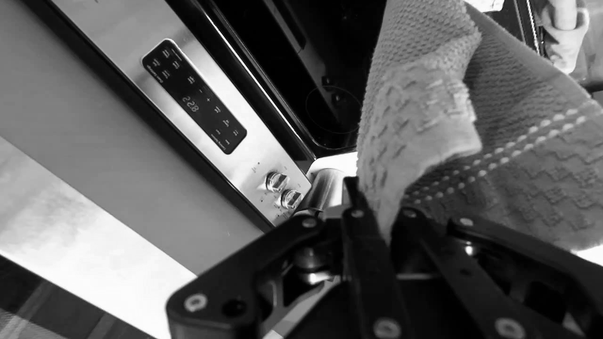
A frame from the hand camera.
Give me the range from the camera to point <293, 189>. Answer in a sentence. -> Point <293, 189> has a depth from the camera of 88.5 centimeters.
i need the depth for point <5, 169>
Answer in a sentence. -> As far as I can tell, point <5, 169> is 23.0 centimeters from the camera.
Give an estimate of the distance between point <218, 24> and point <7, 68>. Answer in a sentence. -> The real-world distance between point <218, 24> and point <7, 68> is approximately 38.9 centimeters.
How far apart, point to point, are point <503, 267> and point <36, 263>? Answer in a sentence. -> distance from point <503, 267> to point <36, 263> is roughly 27.9 centimeters
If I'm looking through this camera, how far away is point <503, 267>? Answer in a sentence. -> Seen from the camera, point <503, 267> lies at a depth of 11.3 centimeters.
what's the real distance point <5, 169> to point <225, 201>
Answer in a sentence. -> Point <225, 201> lies at a distance from point <5, 169> of about 60.2 centimeters.
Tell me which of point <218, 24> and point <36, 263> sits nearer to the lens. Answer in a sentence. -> Out of point <218, 24> and point <36, 263>, closest to the camera is point <36, 263>.
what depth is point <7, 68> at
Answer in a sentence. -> The depth of point <7, 68> is 55.3 centimeters.
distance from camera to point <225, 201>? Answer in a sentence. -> Point <225, 201> sits 82.7 centimeters from the camera.
